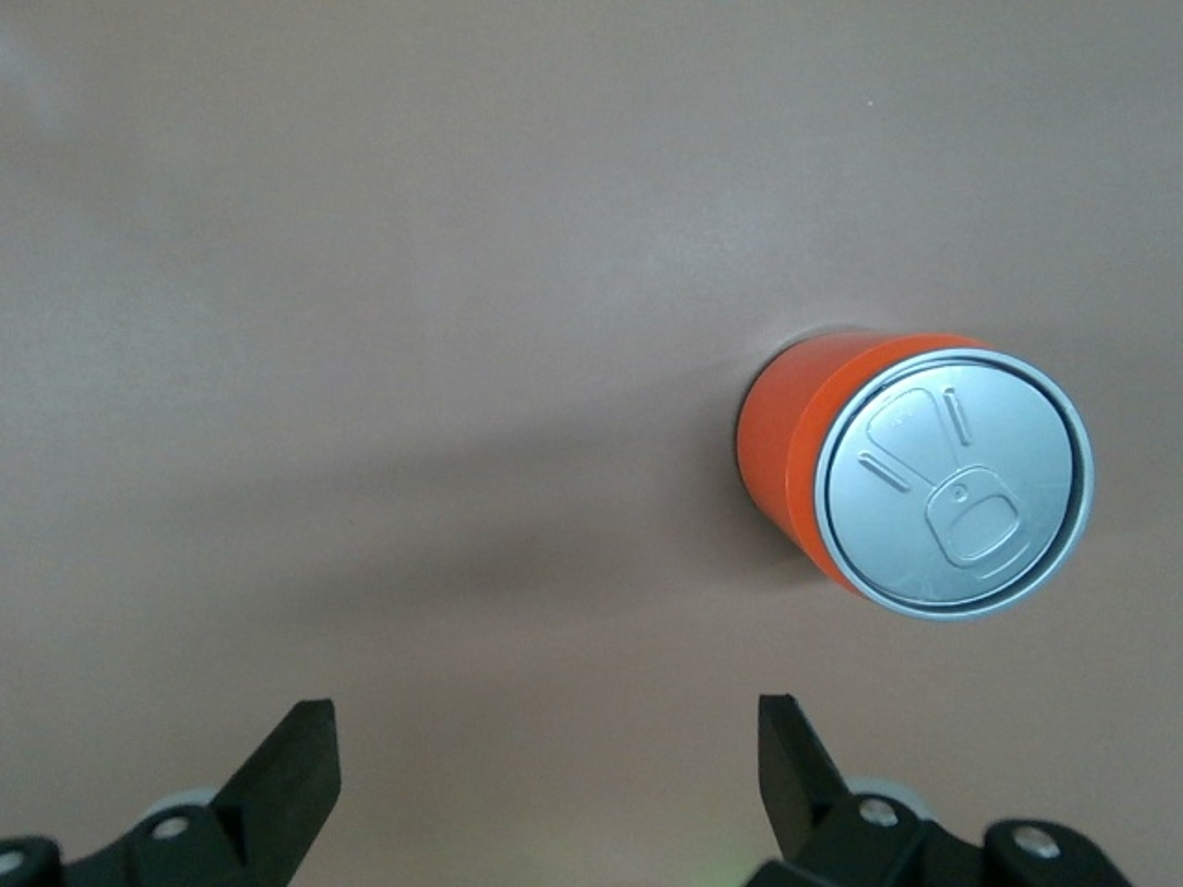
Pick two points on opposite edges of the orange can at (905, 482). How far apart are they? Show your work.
Real size ≈ 16.2 cm
Edge pixels: (855, 590), (973, 339)
Size in pixels = √((973 − 855)² + (590 − 339)²) = 277 px
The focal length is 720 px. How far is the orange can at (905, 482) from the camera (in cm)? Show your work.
Depth = focal length × real size / size in pixels = 720 × 16.2 / 277 = 42.1 cm
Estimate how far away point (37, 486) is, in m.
0.64
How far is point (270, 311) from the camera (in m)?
0.61
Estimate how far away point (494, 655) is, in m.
0.66
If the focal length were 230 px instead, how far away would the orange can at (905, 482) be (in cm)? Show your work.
Depth = focal length × real size / size in pixels = 230 × 16.2 / 277 = 13.5 cm
